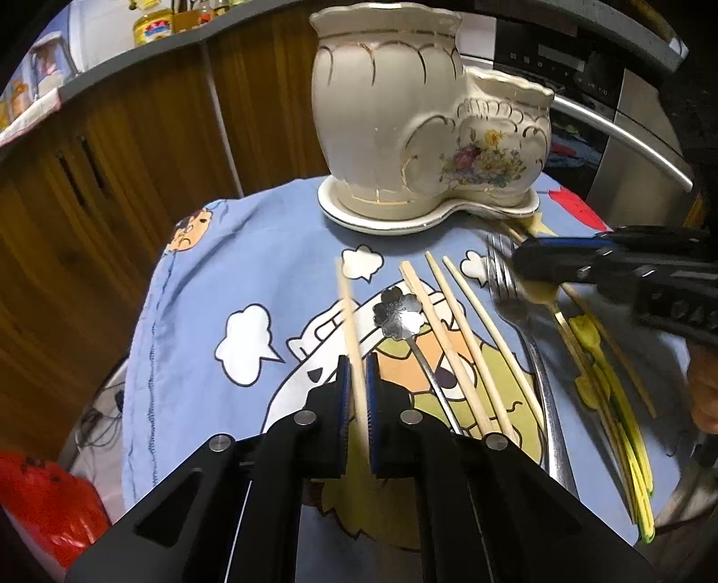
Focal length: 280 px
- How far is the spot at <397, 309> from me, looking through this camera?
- About 0.150 m.
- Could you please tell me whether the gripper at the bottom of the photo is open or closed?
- The gripper is nearly closed, with its jaws around a thin wooden stick.
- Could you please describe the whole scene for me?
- A black gripper reaches over a blue cartoon cloth in a kitchen, where wooden chopsticks, a fork and a small spoon are laid out. A cream ceramic holder with gold trim and painted flowers stands behind them. Wooden cabinets, a counter and an oven are in the background.
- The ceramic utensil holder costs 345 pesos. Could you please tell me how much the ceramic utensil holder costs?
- The ceramic utensil holder costs 345 pesos.
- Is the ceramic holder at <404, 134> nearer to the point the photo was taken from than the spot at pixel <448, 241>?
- yes
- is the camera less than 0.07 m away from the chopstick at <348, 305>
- no
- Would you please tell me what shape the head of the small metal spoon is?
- Like a flower
